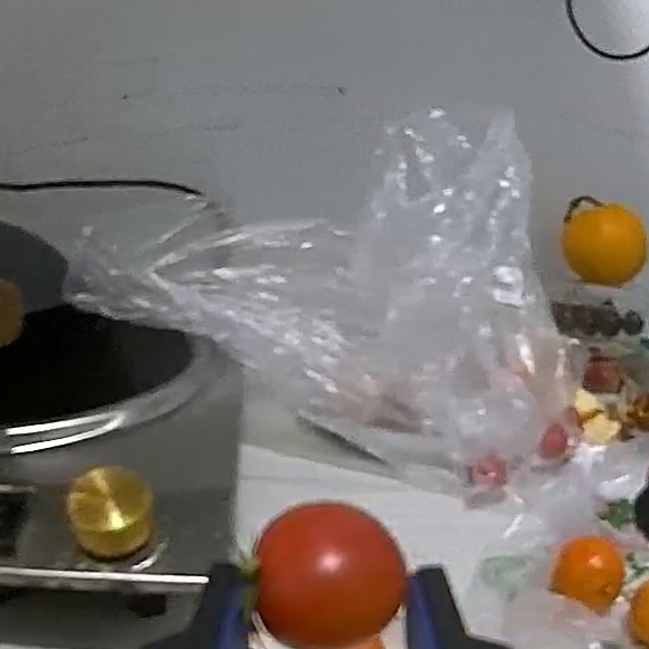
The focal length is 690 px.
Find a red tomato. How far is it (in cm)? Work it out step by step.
Position in the image: (328, 564)
Edges: (257, 576), (406, 576)
Size in pixels = 406 - 257 = 149 px
Actual size: about 2.6 cm
Depth = focal length * actual size / size in pixels = 690 * 2.6 / 149 = 12.0 cm
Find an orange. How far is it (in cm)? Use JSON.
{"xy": [590, 564], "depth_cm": 35.8}
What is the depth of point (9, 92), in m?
0.607
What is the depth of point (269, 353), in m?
0.503
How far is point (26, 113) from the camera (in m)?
0.620
